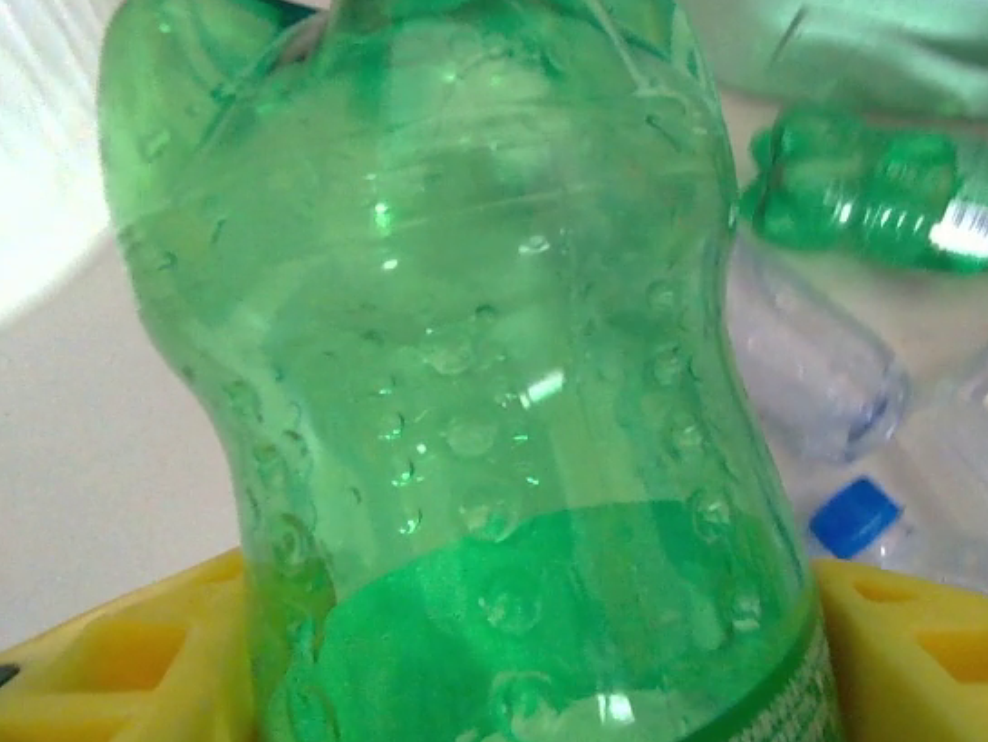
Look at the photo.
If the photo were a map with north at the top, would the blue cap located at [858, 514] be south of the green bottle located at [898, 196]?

yes

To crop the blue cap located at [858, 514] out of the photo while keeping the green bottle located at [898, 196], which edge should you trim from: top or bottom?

bottom

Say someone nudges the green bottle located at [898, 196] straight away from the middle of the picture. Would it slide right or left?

right

